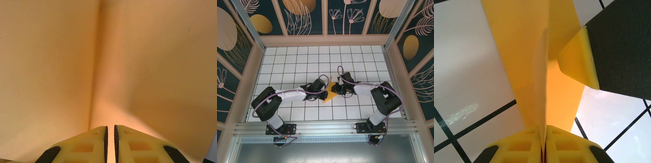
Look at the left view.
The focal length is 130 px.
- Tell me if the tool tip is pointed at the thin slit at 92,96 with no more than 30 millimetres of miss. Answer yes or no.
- yes
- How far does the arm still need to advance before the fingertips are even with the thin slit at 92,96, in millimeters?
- 49 millimetres ahead.
